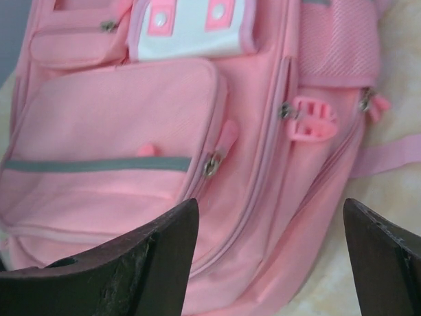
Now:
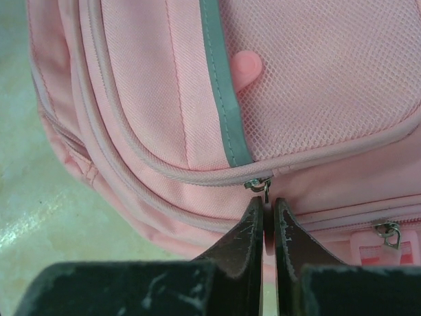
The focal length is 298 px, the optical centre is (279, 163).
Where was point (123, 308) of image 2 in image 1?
on the gripper
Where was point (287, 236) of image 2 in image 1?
on the gripper
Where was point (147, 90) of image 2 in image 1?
hidden
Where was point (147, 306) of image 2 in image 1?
on the gripper
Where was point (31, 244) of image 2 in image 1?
out of view
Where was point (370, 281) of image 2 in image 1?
on the gripper
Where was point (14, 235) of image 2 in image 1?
out of view
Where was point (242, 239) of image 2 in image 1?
on the gripper
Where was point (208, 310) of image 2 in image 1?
on the gripper
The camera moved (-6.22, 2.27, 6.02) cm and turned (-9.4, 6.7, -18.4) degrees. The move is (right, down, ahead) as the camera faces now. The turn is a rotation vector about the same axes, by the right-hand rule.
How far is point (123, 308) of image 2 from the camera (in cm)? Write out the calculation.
Match in image 1: it moves with the camera, so can't triangulate
Depth by eye ≈ 3.1 cm
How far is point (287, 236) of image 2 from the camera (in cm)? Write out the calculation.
Match in image 1: it moves with the camera, so can't triangulate
Depth by eye ≈ 9.4 cm
